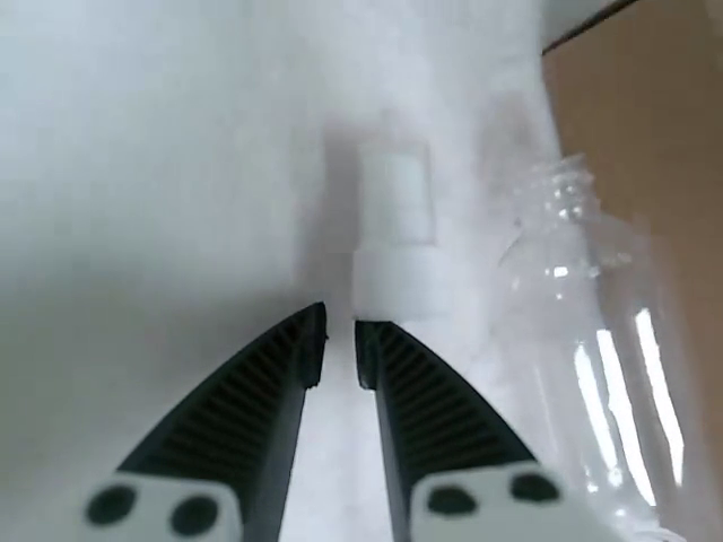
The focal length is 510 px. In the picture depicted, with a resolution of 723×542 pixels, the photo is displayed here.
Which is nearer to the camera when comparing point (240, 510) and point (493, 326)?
point (240, 510)

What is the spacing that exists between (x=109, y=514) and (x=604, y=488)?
0.478 ft

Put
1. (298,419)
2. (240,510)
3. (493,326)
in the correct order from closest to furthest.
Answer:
(240,510), (298,419), (493,326)

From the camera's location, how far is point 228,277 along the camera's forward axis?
0.128m

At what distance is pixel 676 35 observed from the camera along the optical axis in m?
0.112

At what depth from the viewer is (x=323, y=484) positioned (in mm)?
135

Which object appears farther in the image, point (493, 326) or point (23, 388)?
point (493, 326)

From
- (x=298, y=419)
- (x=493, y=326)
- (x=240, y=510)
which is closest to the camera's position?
(x=240, y=510)

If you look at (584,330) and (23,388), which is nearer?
(23,388)

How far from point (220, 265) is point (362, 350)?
0.041m

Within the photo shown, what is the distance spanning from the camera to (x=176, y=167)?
12.4 centimetres

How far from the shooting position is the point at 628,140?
0.132 m

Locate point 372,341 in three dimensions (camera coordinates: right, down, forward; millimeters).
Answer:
(0, 16, 119)

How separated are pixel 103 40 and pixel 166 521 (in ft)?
0.352

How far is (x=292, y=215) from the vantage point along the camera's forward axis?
13.3 cm

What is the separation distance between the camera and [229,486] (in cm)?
8.1

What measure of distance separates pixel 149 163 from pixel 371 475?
9.9 cm

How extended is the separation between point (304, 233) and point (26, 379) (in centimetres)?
7.2

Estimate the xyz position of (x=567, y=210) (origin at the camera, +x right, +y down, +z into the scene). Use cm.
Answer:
(5.9, -1.9, 15.5)

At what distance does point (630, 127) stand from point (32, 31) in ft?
0.476

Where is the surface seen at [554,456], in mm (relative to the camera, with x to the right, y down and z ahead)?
(56, 57, 157)

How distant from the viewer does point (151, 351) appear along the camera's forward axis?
122 mm

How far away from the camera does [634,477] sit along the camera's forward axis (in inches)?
6.33
